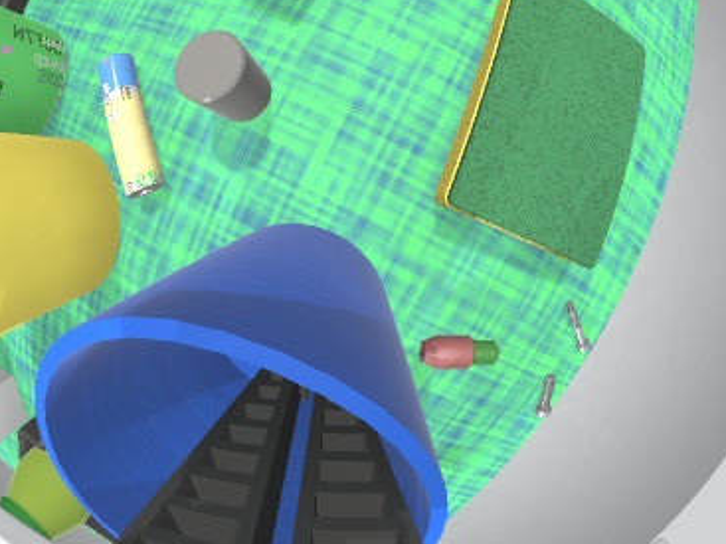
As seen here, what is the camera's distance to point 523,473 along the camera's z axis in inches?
53.89

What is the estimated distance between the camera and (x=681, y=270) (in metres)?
1.147

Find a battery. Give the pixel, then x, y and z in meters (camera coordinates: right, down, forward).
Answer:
(129, 125), at (-0.095, -0.058, 0.108)

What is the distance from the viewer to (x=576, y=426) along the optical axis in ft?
4.307

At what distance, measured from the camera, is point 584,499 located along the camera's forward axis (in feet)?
4.927

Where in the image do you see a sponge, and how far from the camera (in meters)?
(546,121), 0.105 meters

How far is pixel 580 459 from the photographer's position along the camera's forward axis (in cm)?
138.5

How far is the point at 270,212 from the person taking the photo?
0.136 metres

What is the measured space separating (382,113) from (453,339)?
0.098m

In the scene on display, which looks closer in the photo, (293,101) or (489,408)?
(293,101)

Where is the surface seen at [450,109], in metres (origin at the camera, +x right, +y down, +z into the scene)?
(0.037, -0.066, 0.128)

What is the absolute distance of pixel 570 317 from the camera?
0.490 ft

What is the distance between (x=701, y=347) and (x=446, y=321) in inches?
89.78

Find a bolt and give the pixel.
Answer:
(543, 404)

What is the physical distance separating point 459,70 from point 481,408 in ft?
0.533

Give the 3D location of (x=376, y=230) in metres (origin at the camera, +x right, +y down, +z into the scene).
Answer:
(0.006, -0.017, 0.139)

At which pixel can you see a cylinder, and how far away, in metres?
(222, 76), 0.086 metres

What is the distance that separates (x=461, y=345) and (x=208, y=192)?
4.93 inches

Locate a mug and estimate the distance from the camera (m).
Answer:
(182,390), 0.106 m

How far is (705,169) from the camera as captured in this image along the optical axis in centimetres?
103.0

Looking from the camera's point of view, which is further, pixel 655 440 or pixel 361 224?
pixel 655 440

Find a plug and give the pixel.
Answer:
(457, 353)
